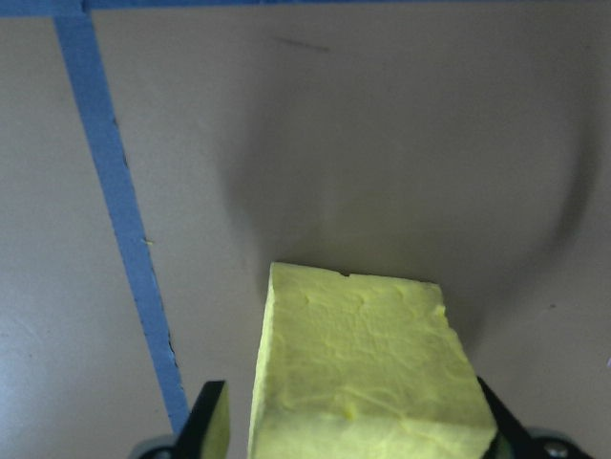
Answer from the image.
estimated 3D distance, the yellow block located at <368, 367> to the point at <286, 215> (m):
0.05
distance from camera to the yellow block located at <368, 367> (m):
0.12
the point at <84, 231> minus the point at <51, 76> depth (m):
0.03
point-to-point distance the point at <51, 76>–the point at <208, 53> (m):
0.04
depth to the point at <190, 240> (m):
0.15
